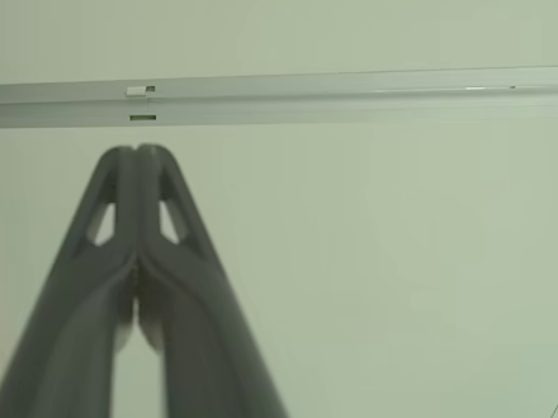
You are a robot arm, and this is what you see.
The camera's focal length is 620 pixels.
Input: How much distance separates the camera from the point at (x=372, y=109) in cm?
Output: ~88.4 centimeters.
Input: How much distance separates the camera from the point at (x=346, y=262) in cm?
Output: ~106.8 centimeters.
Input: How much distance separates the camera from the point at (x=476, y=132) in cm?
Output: ~93.9 centimeters.
